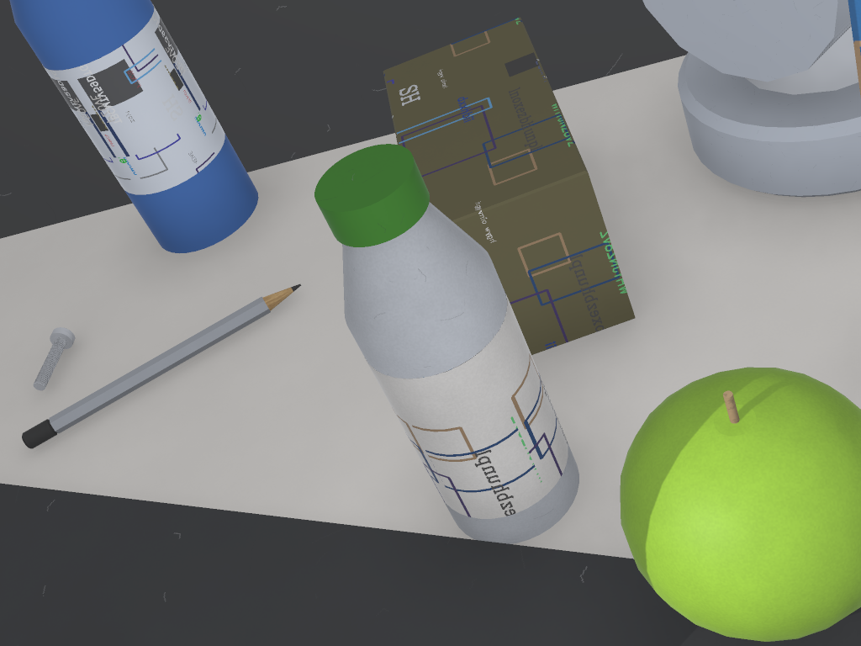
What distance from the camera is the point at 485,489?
37.6 cm

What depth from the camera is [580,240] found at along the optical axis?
42.5 centimetres

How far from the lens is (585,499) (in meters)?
0.398

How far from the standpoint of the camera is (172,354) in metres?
0.532

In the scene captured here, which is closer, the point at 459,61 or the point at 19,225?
the point at 459,61

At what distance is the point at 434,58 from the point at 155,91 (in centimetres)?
14.0

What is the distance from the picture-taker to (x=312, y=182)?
2.013 feet

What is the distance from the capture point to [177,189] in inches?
22.83

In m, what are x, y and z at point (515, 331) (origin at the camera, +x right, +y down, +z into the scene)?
(0.026, 0.003, 0.357)

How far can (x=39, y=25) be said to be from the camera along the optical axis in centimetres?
52.1

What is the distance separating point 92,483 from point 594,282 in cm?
23.2

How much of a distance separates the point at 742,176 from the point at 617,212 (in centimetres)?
5.6

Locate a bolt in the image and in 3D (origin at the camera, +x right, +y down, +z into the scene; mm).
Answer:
(59,343), at (-184, 10, 572)

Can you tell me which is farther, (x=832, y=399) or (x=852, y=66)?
(x=852, y=66)

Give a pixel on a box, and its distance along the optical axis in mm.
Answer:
(511, 179), 419 mm

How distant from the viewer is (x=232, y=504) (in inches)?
18.01

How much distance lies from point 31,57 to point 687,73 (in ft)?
1.576

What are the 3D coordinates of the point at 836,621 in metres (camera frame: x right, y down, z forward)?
(0.108, 0.079, 0.306)

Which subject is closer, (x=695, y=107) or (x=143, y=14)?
(x=695, y=107)
